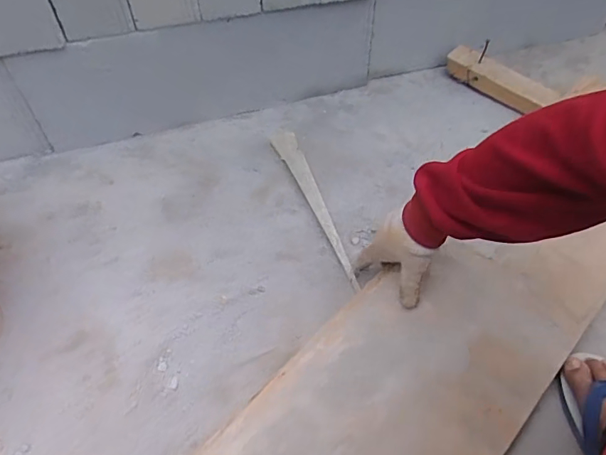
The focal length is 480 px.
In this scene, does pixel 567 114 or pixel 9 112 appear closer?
pixel 567 114

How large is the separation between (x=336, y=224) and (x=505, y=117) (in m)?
0.401

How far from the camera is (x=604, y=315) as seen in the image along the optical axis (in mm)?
642

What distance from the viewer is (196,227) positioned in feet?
2.427

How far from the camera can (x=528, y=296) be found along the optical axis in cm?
62.5

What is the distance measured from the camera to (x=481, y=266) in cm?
64.2

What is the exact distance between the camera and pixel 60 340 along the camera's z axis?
2.069 ft

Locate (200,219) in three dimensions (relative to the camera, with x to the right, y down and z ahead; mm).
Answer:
(-158, -13, 747)

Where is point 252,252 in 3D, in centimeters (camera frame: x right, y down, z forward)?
(-7.4, 3.6, 71.2)

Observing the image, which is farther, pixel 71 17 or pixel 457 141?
pixel 457 141

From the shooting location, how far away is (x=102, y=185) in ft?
2.645

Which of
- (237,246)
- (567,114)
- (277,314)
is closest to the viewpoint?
(567,114)

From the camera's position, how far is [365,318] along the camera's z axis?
59.4 centimetres

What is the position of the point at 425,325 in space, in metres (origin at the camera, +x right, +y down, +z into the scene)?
(0.152, 0.121, 0.592)

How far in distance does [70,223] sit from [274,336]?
0.374m

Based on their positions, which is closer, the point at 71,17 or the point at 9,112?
the point at 71,17

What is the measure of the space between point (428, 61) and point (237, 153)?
512 mm

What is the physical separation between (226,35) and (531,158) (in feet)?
1.875

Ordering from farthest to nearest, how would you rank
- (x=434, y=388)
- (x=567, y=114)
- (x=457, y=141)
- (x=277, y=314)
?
1. (x=457, y=141)
2. (x=277, y=314)
3. (x=434, y=388)
4. (x=567, y=114)

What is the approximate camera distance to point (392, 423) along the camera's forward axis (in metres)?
0.527

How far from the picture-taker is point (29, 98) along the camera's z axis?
75.8cm

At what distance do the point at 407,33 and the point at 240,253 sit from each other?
59.4 cm

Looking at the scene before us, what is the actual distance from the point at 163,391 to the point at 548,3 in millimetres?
995
